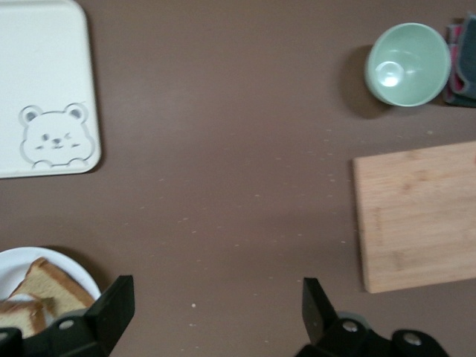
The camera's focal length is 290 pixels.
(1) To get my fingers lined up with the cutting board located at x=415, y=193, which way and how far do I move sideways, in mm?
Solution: 310 mm to the right
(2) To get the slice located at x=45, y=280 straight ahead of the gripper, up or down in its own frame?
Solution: down
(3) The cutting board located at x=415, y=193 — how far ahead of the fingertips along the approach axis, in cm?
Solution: 31.8 cm
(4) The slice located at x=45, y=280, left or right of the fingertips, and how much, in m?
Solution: 0.293 m to the left
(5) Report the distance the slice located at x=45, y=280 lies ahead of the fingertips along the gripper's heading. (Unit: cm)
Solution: 27.6 cm
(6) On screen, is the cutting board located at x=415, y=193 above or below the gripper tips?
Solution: above
